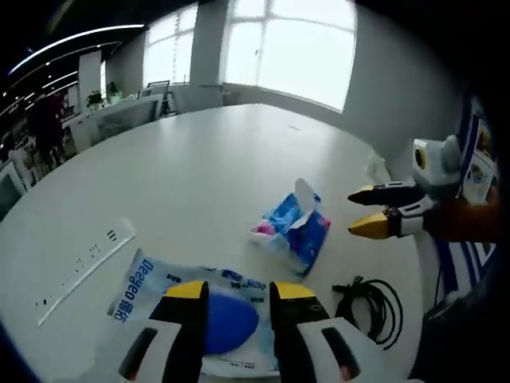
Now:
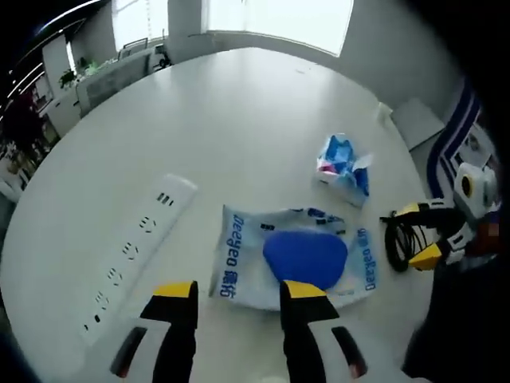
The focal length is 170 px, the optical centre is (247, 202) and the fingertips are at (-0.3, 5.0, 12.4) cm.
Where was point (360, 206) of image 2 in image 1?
[304, 274]
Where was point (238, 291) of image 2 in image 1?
[129, 320]
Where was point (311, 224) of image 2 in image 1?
[224, 285]
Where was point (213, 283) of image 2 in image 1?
[112, 307]
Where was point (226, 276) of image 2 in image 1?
[122, 304]
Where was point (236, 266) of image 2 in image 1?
[133, 300]
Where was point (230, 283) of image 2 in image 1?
[125, 311]
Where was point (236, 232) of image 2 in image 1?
[139, 273]
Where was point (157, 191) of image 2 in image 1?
[108, 228]
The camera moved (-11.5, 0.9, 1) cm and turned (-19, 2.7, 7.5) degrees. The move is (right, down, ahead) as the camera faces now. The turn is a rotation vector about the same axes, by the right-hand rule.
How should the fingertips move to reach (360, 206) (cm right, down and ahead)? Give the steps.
In image 1: (304, 274)
Lens distortion: too large to triangulate
Depth ≈ 23.7 cm
Right of the camera ≈ 18.9 cm
Down from the camera ≈ 0.5 cm
Offset = (right, down, depth) - fingertips = (18.9, 0.5, 23.7) - (-0.3, 5.0, 12.4) = (19.2, -4.5, 11.3) cm
Between the fingers? no
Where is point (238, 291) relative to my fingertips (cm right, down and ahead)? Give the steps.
In image 1: (129, 320)
Lens distortion: too large to triangulate
Depth ≈ 15.5 cm
Right of the camera ≈ -0.9 cm
Down from the camera ≈ 9.0 cm
Offset = (right, down, depth) - fingertips = (-0.9, 9.0, 15.5) - (-0.3, 5.0, 12.4) = (-0.6, 4.0, 3.1) cm
Between the fingers? no
